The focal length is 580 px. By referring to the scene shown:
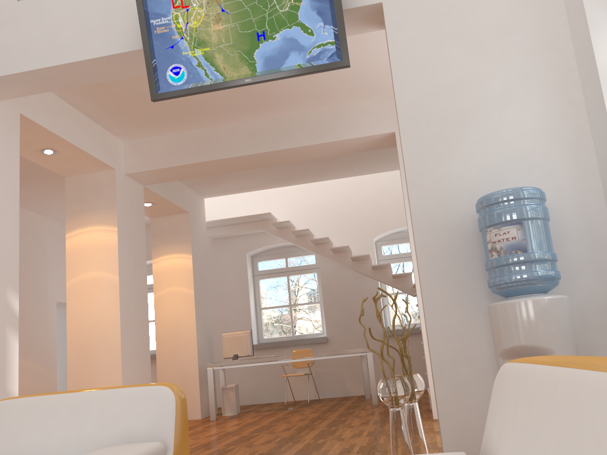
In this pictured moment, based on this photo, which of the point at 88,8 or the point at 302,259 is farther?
the point at 302,259

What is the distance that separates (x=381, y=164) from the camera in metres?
8.67

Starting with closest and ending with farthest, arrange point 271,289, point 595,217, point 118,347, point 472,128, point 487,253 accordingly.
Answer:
point 487,253 < point 595,217 < point 472,128 < point 118,347 < point 271,289

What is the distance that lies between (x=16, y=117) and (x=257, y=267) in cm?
620

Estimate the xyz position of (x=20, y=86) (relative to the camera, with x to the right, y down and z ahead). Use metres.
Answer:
(-2.21, -1.11, 4.58)

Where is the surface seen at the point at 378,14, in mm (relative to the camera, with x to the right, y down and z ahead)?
(525, -1486, 4068)

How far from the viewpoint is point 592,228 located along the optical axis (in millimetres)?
3395

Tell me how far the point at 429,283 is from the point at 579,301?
33.3 inches

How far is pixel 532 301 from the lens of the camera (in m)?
2.94

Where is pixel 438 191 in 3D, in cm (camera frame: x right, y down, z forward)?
(83, -22, 361)

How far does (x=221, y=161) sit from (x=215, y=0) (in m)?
2.89

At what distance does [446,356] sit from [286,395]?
6867mm

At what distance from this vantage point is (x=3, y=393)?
436cm

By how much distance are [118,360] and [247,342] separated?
7.77 ft

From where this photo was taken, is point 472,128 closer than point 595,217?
No

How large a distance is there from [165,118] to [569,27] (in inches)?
165

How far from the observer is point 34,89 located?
15.3ft

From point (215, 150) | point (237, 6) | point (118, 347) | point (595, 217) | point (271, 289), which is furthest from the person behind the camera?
point (271, 289)

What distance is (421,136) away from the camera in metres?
3.70

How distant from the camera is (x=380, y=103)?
20.9 feet

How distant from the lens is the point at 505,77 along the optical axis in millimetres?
3671

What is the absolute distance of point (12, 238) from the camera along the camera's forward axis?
4.69 m

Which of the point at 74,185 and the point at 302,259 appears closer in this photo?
the point at 74,185
